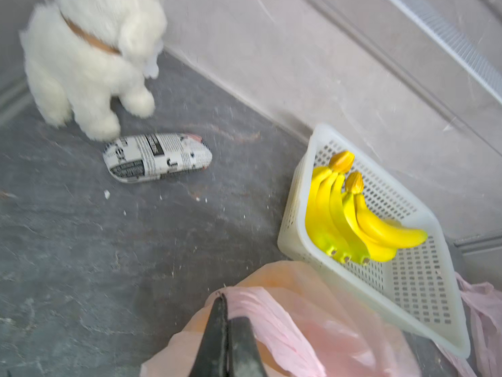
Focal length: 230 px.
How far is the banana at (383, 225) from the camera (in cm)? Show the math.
Physical span ≈ 13.0 cm
Edge pixels: (356, 210), (417, 246)
Apparent span = √((417 - 356)² + (246 - 210)²) = 71 px
Depth = focal length · physical span / apparent span = 230 · 13.0 / 71 = 42.1 cm
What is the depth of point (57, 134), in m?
0.312
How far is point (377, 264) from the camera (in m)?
0.494
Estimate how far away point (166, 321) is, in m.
0.275
